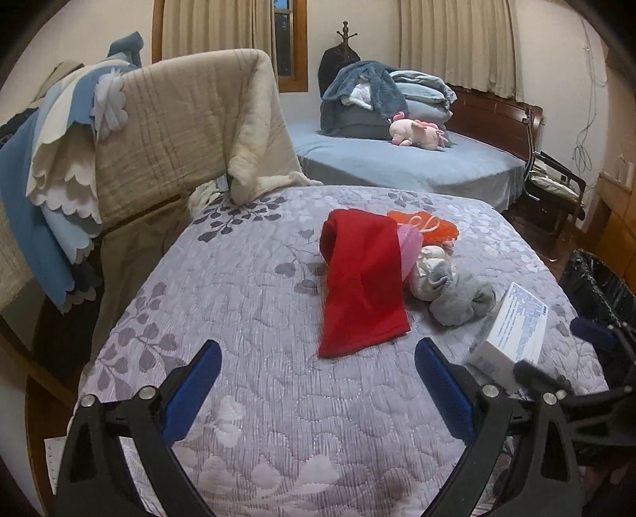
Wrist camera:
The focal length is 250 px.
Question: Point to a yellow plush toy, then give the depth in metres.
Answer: I can't answer that: there isn't a yellow plush toy in the photo.

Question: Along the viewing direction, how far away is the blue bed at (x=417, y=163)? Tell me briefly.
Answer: I'd say 0.757 metres.

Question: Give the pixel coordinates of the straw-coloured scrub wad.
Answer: There isn't a straw-coloured scrub wad in this view.

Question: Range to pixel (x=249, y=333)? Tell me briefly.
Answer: It's roughly 0.197 metres from the lens.

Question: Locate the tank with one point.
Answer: I don't see any tank in this image.

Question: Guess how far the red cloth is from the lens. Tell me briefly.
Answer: Around 0.183 metres.

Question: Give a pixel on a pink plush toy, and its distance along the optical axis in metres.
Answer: (x=417, y=133), 1.023 metres

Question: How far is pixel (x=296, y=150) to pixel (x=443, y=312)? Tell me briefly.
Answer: Looks like 1.002 metres.

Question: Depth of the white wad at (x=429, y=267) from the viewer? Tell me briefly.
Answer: Around 0.201 metres.

